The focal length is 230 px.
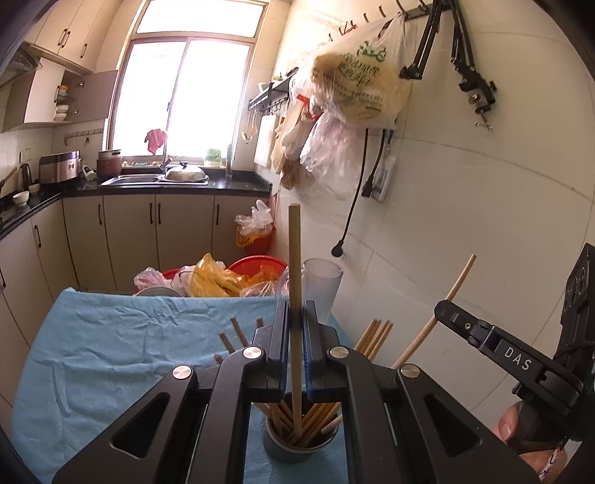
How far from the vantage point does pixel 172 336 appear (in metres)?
0.37

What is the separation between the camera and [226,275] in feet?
2.76

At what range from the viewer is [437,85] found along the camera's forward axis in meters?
0.33

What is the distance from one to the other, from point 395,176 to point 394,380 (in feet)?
1.71

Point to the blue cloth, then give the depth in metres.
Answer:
(112, 354), 0.277 metres

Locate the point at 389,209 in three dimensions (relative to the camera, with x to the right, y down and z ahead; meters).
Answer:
(0.226, -0.094, 0.518)

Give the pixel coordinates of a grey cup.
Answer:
(298, 449)

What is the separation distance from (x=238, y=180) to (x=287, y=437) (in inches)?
60.75

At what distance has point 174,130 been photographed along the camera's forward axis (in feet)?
4.87

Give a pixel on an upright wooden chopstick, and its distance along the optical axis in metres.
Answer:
(295, 268), 0.111 metres

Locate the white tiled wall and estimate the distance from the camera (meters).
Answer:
[465, 223], 0.333 meters

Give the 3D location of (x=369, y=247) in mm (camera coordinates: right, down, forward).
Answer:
(194, -1, 585)

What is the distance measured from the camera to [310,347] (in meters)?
0.08

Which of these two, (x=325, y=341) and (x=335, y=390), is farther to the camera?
(x=325, y=341)

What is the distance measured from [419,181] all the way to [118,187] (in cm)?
144.5

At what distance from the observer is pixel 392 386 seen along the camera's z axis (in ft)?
0.21

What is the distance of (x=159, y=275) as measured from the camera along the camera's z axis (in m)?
0.77

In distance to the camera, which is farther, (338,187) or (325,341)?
(338,187)

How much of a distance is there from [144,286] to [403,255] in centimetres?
84.2

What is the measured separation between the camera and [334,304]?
735 mm

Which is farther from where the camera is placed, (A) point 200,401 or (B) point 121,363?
(B) point 121,363
